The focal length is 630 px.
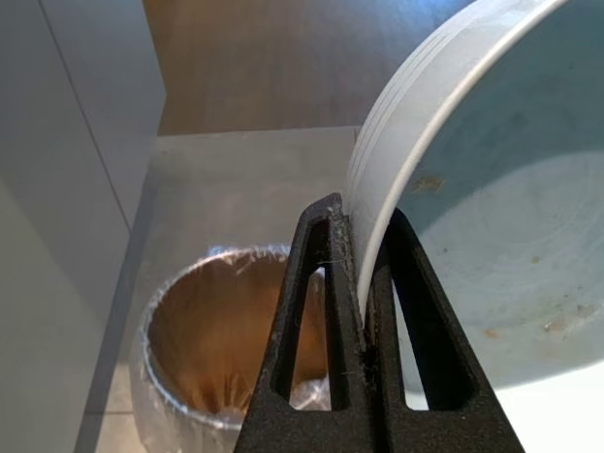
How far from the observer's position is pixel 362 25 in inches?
51.86

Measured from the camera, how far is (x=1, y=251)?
1.605 ft

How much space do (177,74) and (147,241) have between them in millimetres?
431

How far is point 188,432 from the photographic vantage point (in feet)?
1.78

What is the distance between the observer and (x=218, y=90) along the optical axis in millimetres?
1192

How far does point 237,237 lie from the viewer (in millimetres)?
950

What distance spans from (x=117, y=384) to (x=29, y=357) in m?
0.28

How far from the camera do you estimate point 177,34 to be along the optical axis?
1.33m

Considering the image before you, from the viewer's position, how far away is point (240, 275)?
603mm

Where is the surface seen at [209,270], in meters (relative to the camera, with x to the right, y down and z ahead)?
(-0.085, 0.041, 0.581)

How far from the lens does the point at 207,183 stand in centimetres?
102.4

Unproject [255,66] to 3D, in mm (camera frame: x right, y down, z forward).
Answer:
(-91, -310, 1239)
